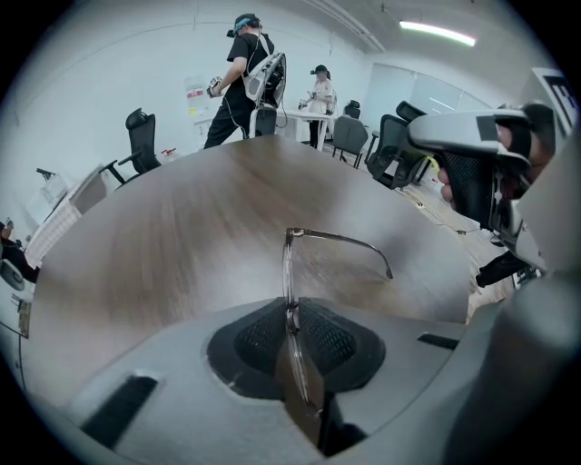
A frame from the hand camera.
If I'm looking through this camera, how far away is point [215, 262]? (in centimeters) 15.4 cm
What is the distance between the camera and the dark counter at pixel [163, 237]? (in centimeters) 16.7 cm
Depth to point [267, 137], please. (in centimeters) 49.6 cm
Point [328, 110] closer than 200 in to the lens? yes
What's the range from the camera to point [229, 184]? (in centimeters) 26.0 cm
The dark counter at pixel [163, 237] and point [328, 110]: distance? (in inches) 113.4 in
